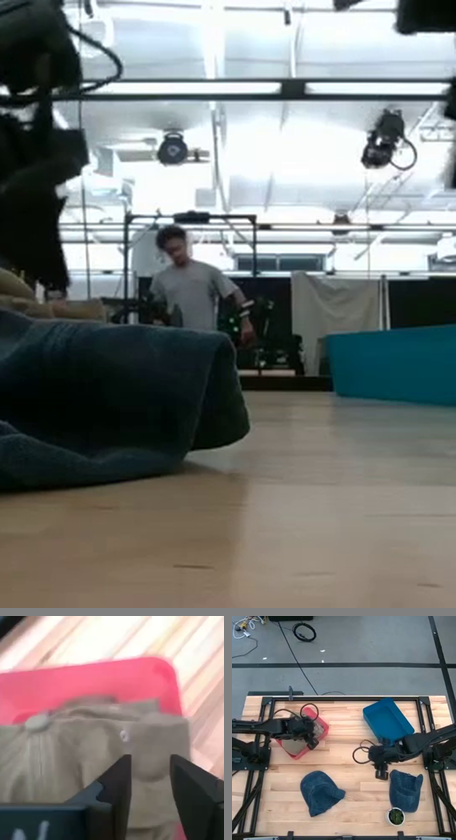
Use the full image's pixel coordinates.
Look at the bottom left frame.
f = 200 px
Question: Quick sanity check: is the red bin at (63, 678) closer than 7.2 centimeters to the end effector tips?
Answer: No

